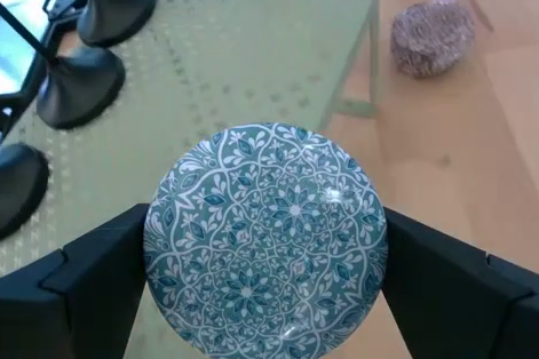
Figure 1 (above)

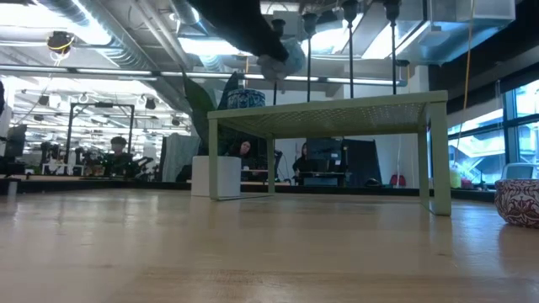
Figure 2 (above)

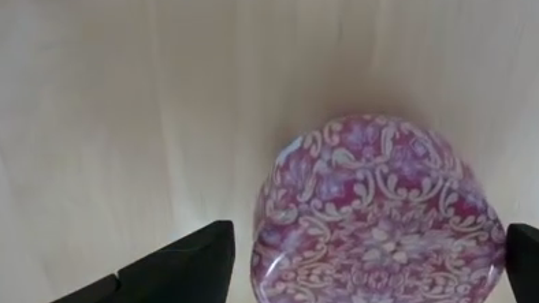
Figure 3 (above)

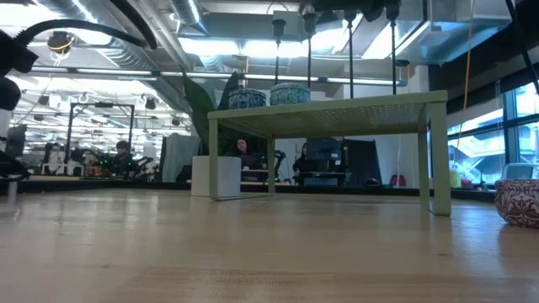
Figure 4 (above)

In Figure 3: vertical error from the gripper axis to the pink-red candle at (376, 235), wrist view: 1.0 centimeters up
